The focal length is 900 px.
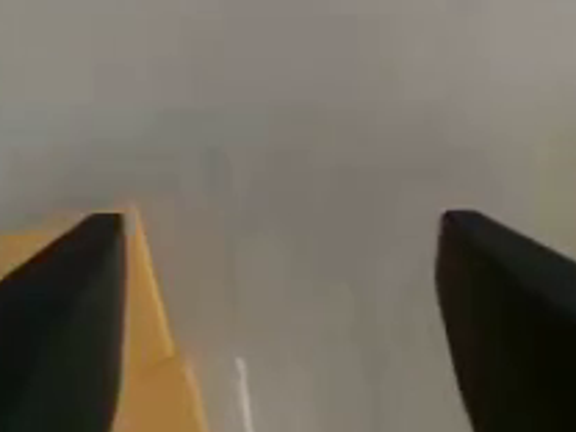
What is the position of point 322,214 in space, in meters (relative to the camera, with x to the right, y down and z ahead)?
(0.007, -0.001, 0.206)

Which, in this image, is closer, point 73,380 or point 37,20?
point 73,380

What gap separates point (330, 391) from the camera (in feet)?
0.68

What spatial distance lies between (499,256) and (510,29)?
0.442ft

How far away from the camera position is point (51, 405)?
7.3 cm

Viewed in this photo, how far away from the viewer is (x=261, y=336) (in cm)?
20.3

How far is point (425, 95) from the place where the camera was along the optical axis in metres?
0.21

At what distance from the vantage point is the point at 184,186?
19.8 cm

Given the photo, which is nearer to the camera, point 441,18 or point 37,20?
point 37,20

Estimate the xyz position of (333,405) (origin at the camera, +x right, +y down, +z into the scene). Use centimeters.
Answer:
(1.0, 4.1, 20.8)

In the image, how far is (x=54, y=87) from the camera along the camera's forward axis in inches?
7.52

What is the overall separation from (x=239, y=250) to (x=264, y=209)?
1.1 cm

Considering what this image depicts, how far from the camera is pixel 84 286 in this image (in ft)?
0.28

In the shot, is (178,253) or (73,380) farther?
(178,253)

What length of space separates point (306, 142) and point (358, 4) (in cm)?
3.5

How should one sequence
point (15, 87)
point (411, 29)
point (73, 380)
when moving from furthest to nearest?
point (411, 29) → point (15, 87) → point (73, 380)

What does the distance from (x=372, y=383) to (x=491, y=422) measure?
0.375ft

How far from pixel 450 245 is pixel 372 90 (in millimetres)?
108

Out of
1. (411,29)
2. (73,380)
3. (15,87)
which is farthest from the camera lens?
(411,29)

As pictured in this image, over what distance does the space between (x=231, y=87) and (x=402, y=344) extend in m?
0.07

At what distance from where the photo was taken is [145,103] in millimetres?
196

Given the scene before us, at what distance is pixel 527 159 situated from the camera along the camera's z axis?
21.8 centimetres

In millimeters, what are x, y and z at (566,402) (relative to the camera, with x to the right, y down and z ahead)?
(24, 16, 81)
